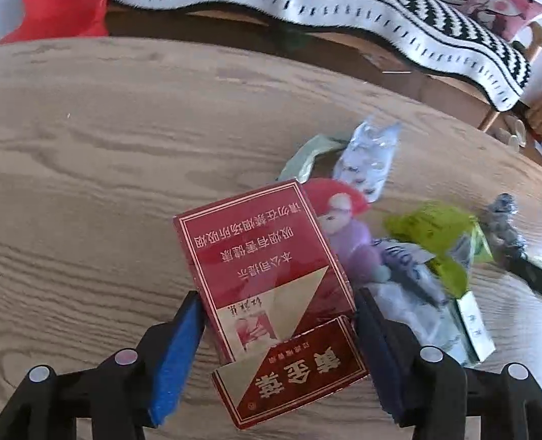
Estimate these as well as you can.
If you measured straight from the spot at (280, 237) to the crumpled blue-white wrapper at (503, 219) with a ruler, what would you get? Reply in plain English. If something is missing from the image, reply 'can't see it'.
I get 254 mm.

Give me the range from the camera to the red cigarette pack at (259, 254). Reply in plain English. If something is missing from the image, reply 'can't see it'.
117 mm, roughly.

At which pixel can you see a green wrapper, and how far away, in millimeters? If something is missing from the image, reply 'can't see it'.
(437, 229), 193 mm

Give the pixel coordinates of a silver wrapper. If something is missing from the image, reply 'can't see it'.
(366, 158)

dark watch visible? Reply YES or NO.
NO.

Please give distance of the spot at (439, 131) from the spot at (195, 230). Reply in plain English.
Approximately 351 mm.

